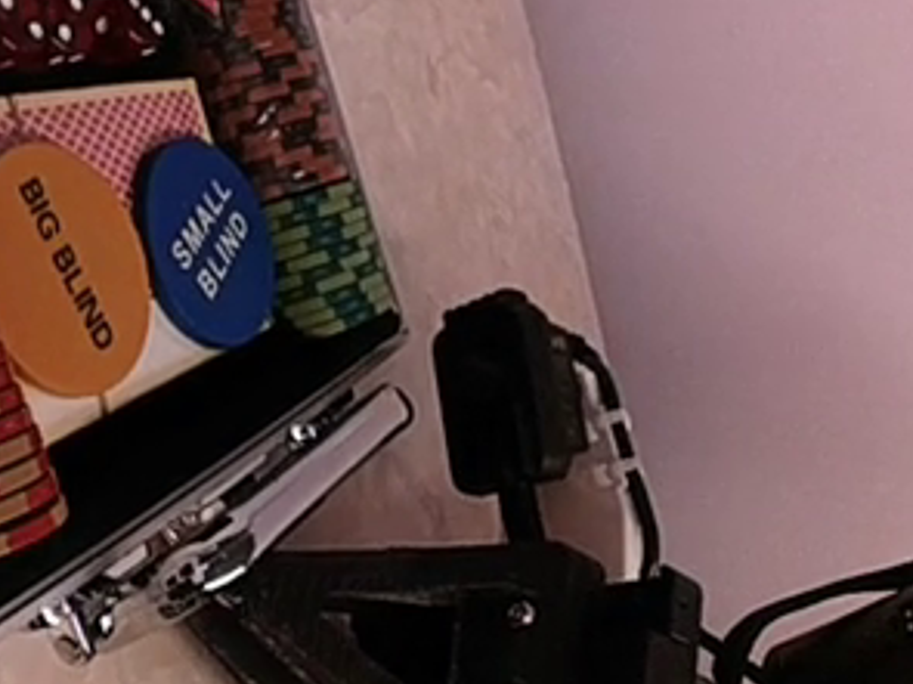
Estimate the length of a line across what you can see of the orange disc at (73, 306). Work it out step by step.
True size ≈ 5.2 cm
Edges: (25, 139), (102, 403)
Size in pixels = sqrt((102 - 25)^2 + (403 - 139)^2) = 275 px
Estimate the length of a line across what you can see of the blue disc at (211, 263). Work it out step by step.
True size ≈ 4.8 cm
Edges: (182, 142), (233, 349)
Size in pixels = sqrt((233 - 182)^2 + (349 - 142)^2) = 213 px
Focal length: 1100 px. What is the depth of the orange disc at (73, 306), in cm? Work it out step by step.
Distance = focal length * true size / size in pixels = 1100 * 5.2 / 275 = 20.8 cm
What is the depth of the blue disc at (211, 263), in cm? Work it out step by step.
Distance = focal length * true size / size in pixels = 1100 * 4.8 / 213 = 24.8 cm
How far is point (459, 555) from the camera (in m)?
0.239
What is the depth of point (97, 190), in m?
0.210
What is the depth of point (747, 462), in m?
0.663
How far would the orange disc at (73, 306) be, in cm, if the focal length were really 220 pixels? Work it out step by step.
Distance = focal length * true size / size in pixels = 220 * 5.2 / 275 = 4.2 cm
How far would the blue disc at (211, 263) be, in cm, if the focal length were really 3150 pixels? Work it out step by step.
Distance = focal length * true size / size in pixels = 3150 * 4.8 / 213 = 71.0 cm
